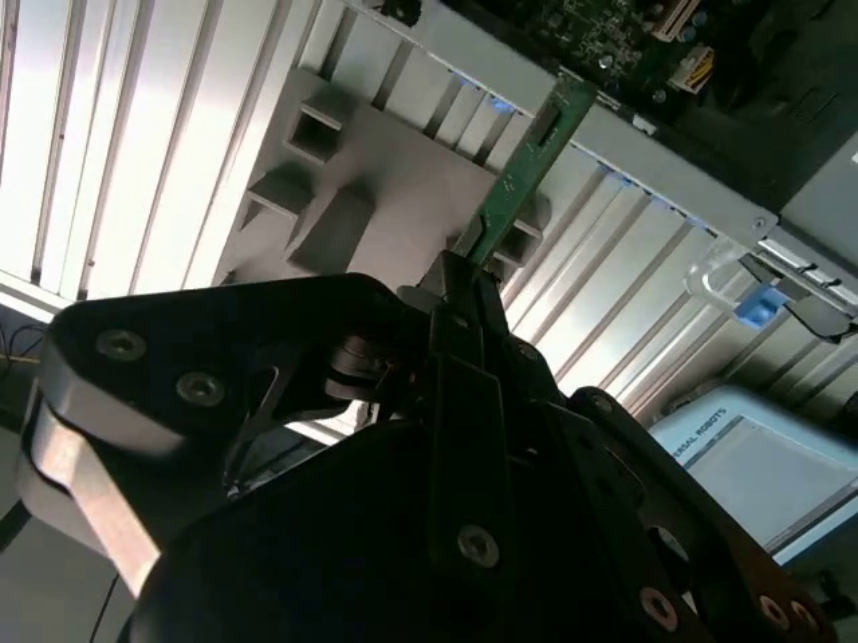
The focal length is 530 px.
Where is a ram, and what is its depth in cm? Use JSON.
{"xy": [528, 161], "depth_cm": 16.4}
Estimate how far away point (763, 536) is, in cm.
53.1
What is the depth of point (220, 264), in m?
0.426
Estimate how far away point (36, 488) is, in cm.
8.3
